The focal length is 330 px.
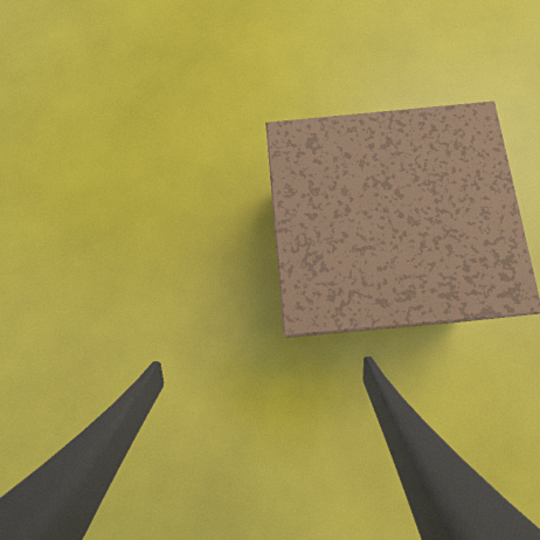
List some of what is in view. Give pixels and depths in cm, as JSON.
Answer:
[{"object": "box", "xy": [396, 221], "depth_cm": 13.7}]

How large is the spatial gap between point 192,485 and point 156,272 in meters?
0.127

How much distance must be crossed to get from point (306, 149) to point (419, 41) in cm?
16.9

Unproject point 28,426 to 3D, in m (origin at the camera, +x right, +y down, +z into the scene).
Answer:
(-0.143, 0.093, 0.199)

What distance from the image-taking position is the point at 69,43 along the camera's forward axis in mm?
255

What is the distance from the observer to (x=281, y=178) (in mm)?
145

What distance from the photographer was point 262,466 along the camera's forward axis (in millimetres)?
185

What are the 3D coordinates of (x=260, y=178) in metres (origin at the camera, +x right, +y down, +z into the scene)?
(-0.006, -0.062, 0.223)

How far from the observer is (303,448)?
18.6cm

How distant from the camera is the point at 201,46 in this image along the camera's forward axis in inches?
9.75

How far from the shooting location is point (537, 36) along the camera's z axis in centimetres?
23.2

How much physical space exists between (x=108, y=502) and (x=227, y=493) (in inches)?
2.68

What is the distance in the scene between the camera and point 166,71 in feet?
0.804

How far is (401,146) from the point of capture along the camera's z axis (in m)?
0.144

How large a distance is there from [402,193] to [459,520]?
0.115 m
